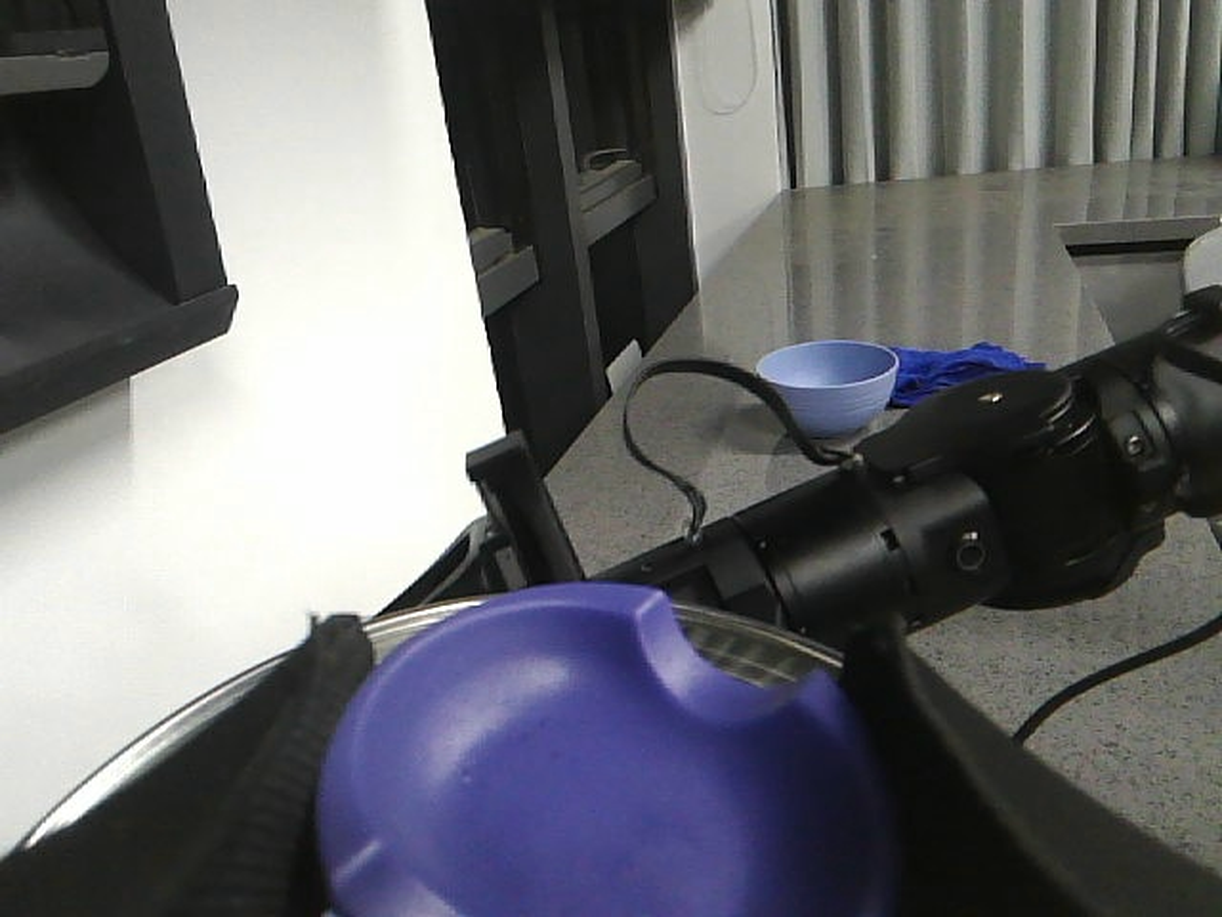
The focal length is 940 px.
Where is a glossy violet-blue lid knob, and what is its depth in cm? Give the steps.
Location: (604, 763)
Edge pixels: (329, 750), (867, 750)
Size in the image = 867 - 329 = 538 px
True size: about 4.9 cm
Distance = focal length * true size / size in the image = 940 * 4.9 / 538 = 8.6 cm
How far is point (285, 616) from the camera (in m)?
0.585
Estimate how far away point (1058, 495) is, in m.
0.276
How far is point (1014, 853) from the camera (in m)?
0.068
